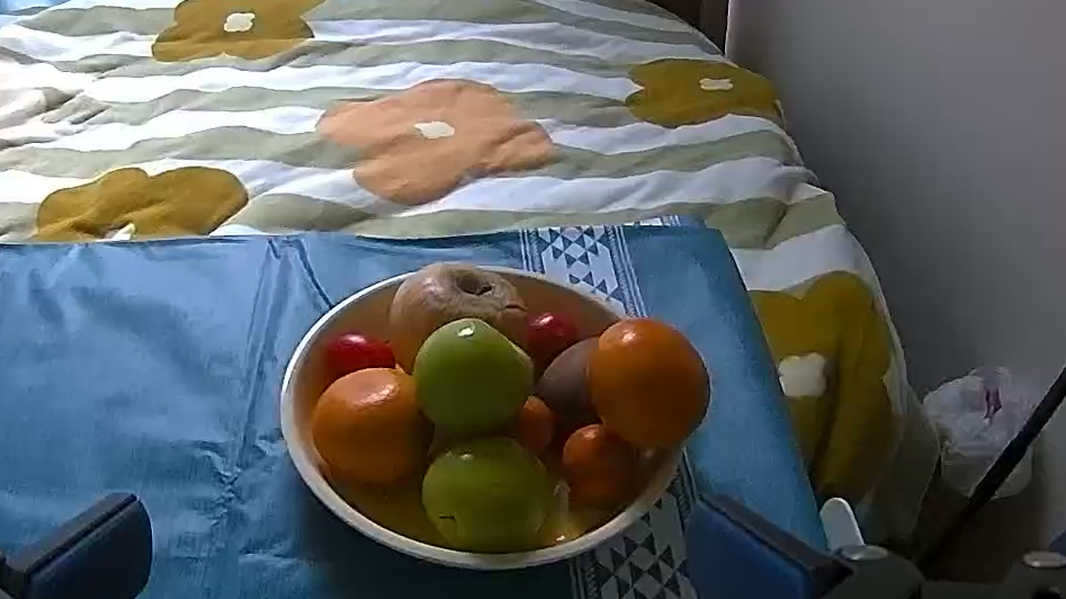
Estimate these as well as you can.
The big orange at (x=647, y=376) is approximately 6.1 cm in width.
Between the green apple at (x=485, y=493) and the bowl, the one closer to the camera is the green apple.
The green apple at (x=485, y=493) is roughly 5.6 cm across.
